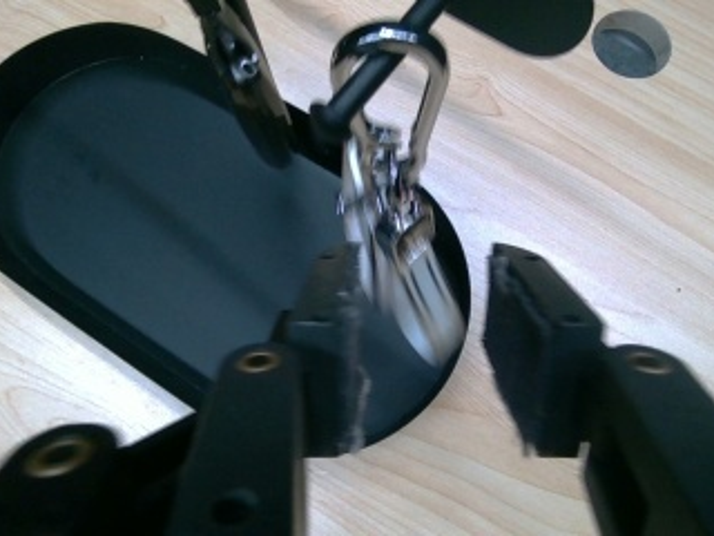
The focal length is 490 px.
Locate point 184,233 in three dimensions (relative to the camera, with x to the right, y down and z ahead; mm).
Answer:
(-98, -20, 282)

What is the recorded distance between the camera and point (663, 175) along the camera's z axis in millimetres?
275

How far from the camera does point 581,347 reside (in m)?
0.072

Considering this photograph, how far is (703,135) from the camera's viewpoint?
0.914ft

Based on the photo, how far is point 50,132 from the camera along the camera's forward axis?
0.987ft

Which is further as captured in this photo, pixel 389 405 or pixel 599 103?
pixel 599 103

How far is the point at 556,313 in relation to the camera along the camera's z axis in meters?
0.074

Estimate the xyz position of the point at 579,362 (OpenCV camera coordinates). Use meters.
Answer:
(0.034, 0.015, 0.073)

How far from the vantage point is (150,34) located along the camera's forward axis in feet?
0.909

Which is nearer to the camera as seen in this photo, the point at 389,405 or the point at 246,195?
the point at 389,405

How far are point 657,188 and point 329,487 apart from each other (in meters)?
0.249

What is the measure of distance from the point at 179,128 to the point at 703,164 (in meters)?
0.313

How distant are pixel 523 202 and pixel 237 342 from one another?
0.179 m

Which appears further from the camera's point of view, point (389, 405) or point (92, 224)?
point (92, 224)

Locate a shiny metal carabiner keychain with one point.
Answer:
(393, 211)

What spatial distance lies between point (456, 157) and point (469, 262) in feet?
0.211

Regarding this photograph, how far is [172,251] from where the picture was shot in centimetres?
28.0

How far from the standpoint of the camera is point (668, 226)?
268 mm
